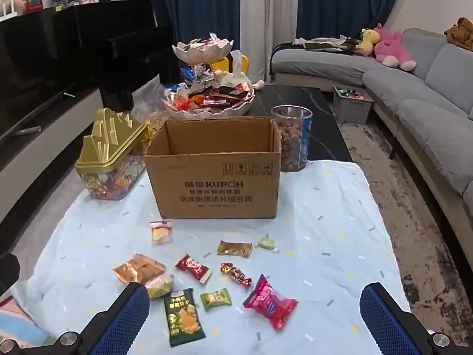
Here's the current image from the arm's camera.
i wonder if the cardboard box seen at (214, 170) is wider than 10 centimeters Yes.
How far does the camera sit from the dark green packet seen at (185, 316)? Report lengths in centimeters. 34.7 centimeters.
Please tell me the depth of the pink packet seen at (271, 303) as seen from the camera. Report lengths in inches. 13.4 inches.
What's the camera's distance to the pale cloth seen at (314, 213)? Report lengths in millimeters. 521 millimeters.
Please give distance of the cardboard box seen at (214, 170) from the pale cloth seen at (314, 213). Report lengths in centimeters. 22.4 centimeters.
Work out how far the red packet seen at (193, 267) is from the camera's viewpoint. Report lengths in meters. 0.404 meters.
